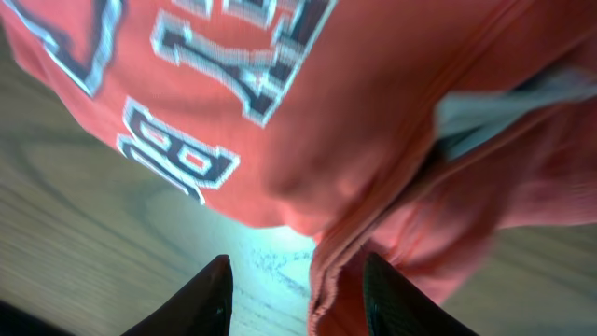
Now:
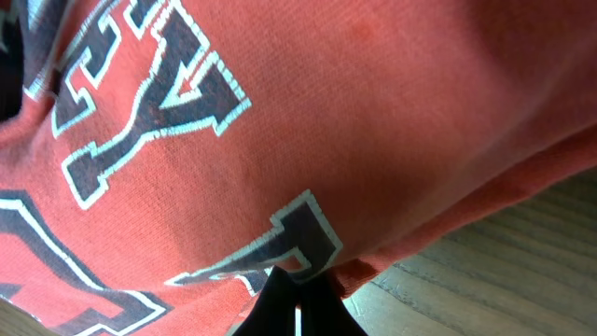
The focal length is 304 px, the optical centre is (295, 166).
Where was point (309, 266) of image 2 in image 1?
on the gripper
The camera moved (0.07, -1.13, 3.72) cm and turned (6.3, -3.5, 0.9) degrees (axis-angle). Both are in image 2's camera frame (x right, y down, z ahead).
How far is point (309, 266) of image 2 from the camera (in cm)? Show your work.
Same point in image 1: it moves with the camera, so can't triangulate
Depth by eye ≈ 8.0 cm
